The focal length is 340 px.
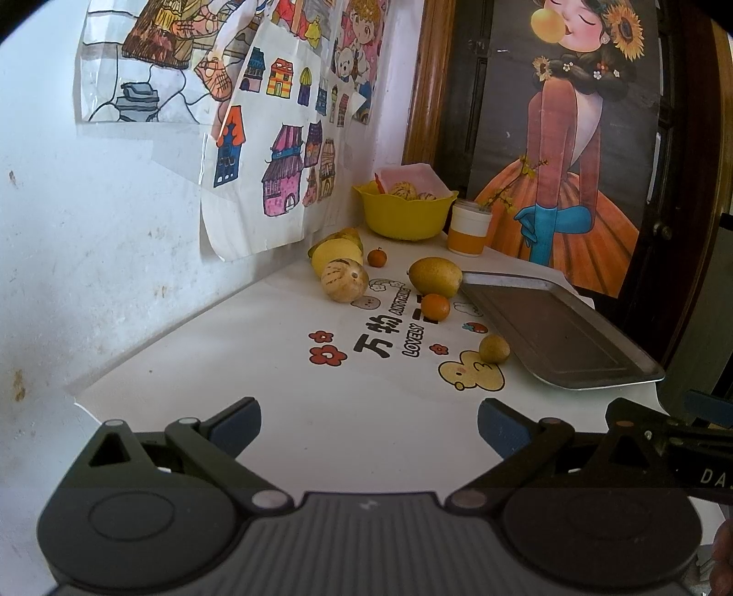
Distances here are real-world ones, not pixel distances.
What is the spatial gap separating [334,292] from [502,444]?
0.271 meters

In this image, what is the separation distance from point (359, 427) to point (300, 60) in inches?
15.26

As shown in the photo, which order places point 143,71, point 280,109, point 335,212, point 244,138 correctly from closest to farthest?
point 143,71 < point 244,138 < point 280,109 < point 335,212

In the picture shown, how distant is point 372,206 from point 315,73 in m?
0.313

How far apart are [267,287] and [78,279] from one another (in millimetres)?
230

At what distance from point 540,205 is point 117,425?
1.068 meters

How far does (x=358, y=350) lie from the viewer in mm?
290

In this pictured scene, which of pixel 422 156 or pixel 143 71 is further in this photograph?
pixel 422 156

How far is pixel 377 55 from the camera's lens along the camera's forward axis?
55.9cm

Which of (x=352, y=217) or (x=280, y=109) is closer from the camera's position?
(x=280, y=109)

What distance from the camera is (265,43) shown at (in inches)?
9.69

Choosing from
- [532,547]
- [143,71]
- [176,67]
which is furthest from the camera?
[176,67]

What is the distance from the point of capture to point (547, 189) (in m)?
0.861

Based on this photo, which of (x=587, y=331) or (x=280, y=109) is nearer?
(x=280, y=109)

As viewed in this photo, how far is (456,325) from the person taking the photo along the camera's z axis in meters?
0.364

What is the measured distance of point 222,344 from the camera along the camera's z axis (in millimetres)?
261

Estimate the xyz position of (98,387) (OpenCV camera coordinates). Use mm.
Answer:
(-190, 48, 178)

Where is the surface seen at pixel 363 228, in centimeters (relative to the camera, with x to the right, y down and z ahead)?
(-1.2, -19.9, 74.0)

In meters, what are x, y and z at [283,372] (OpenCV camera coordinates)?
(-0.064, 0.040, 0.246)

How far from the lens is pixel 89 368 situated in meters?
0.180

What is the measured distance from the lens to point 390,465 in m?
0.184

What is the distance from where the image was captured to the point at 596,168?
30.78 inches

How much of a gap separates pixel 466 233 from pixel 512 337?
1.171ft
